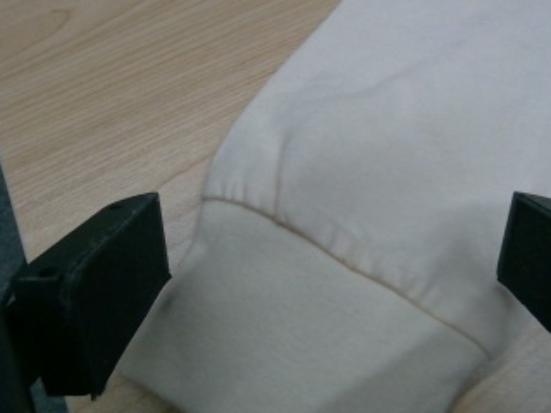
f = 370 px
What is the distance between the camera and the spot at pixel (x=241, y=147)? A rough figure will do. -> 13 cm
how about the ribbed cuff at (x=298, y=343), is it farther than 20 cm from the camera
True or false? -> False
Determine whether the spot at pixel (x=302, y=24) or the spot at pixel (x=534, y=93) is closer to the camera. -> The spot at pixel (x=534, y=93)
What distance is the spot at pixel (x=272, y=269) from the camera at? A rough figure will do. -> 11 cm
